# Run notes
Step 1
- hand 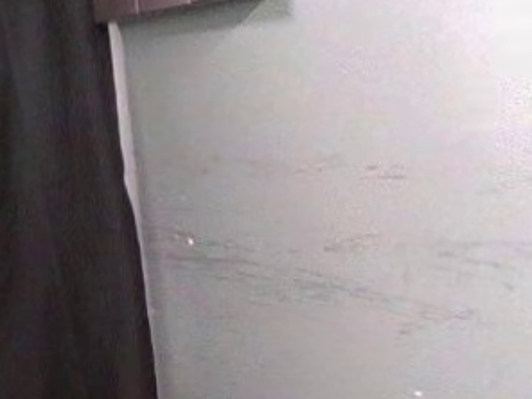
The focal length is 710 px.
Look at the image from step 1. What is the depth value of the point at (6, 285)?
943 millimeters
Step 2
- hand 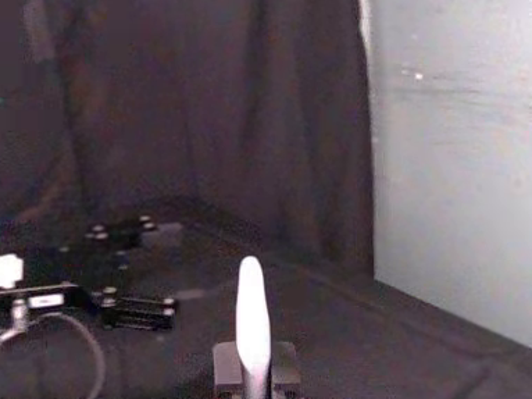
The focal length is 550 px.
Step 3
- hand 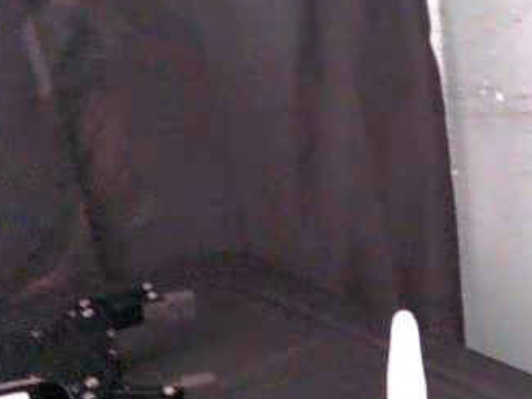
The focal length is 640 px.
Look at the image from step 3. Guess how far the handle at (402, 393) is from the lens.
147 millimeters
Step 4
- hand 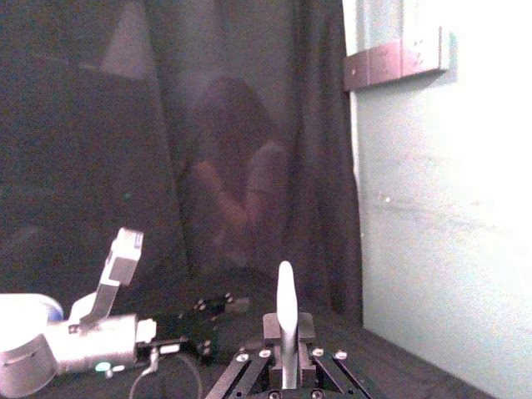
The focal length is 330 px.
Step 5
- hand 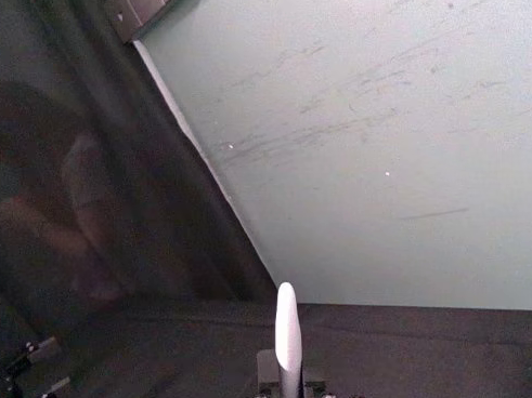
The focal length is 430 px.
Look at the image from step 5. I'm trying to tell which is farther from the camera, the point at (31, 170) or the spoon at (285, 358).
the point at (31, 170)
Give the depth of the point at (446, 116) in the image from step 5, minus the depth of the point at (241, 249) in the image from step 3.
-301 millimeters
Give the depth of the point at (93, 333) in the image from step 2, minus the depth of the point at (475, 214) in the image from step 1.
-190 millimeters
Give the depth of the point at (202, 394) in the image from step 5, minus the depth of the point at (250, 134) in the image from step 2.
-459 millimeters
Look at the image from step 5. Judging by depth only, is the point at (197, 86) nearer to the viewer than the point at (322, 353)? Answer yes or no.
no
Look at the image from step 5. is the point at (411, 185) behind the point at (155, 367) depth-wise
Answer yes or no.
yes
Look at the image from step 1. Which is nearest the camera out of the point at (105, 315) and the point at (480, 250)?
the point at (480, 250)
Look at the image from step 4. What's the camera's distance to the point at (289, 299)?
151 millimeters
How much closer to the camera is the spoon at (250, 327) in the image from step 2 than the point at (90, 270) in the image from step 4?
623 millimeters
